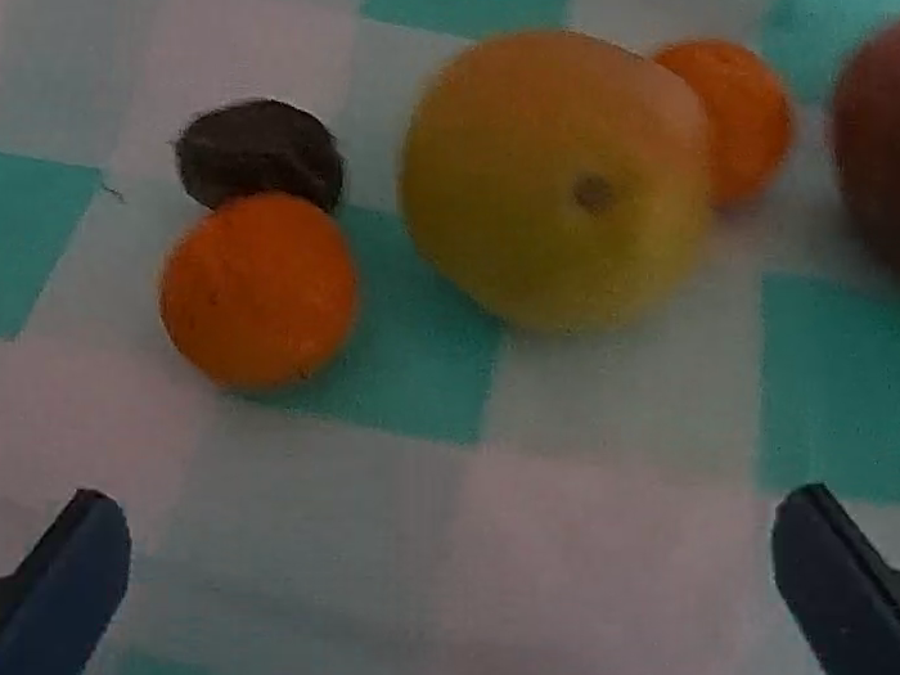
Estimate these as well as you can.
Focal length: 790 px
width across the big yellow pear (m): 0.053
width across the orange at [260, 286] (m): 0.036
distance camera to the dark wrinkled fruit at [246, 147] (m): 0.154
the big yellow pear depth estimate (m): 0.122
